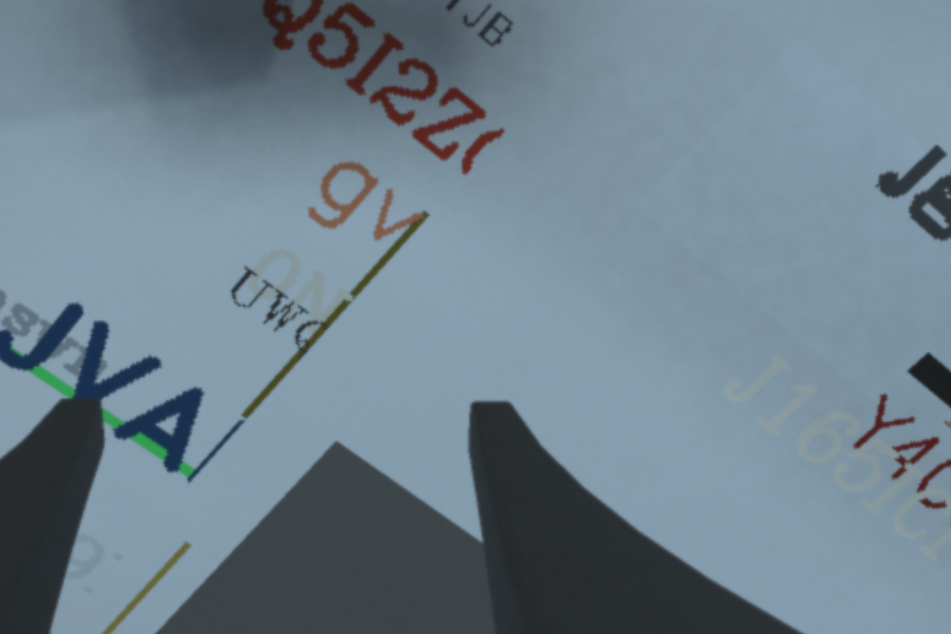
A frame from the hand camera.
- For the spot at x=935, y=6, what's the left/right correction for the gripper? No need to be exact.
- Right by 0.10 m.
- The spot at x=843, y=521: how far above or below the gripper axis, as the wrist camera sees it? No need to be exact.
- Down by 0.07 m.
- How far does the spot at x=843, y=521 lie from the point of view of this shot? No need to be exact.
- About 0.21 m.
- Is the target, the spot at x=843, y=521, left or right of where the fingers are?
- Right.
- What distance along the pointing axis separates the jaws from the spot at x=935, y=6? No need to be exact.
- About 0.08 m.
